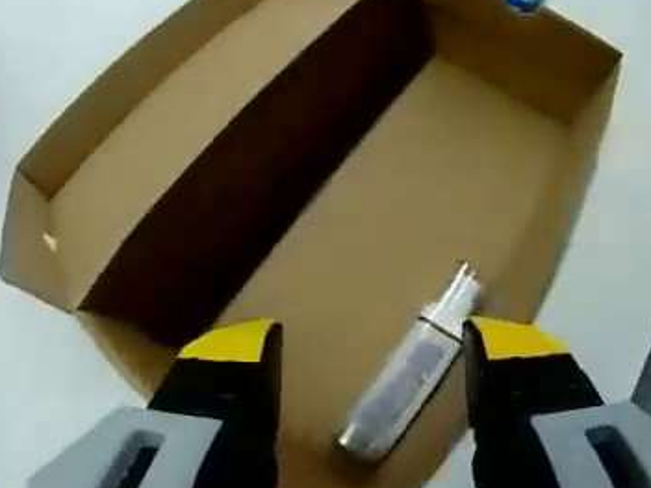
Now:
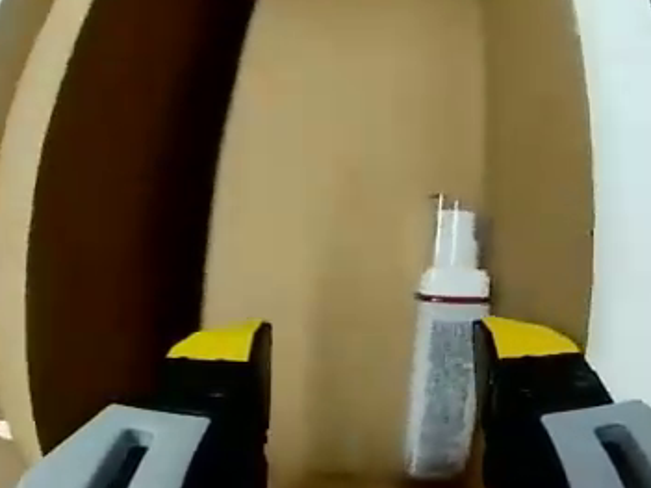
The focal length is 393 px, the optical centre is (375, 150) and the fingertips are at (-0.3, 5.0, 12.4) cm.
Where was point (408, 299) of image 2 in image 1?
[409, 325]
